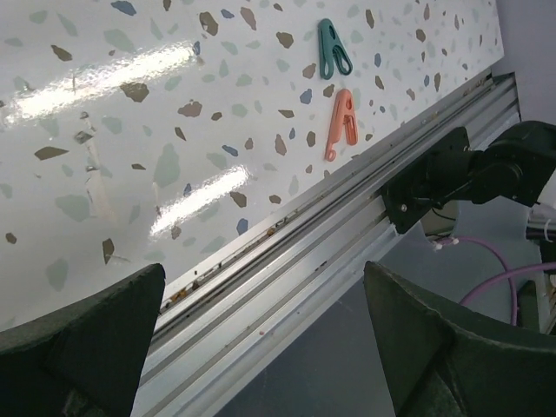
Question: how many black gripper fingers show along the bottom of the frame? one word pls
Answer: Two

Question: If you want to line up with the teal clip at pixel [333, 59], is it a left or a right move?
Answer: Right.

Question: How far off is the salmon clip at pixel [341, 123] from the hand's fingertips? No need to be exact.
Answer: 10 inches.

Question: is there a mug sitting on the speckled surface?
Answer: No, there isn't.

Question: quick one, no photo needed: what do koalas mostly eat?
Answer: Koalas mostly eat eucalyptus leaves.

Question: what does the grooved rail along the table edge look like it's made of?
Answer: It looks like it's made of aluminium or a similar silvery metal.

